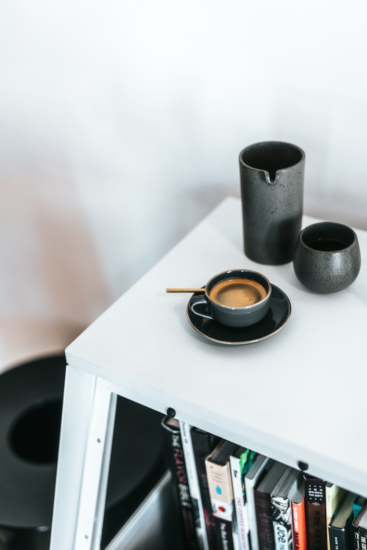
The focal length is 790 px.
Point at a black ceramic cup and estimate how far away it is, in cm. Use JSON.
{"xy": [271, 200], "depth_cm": 97.9}
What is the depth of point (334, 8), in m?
1.02
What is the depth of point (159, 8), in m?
1.17
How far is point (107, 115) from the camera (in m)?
1.32
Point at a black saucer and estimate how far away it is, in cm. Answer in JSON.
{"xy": [244, 333], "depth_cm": 90.7}
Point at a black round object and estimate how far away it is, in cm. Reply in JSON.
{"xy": [327, 257], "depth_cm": 92.5}
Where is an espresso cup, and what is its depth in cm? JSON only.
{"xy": [235, 298], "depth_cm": 93.1}
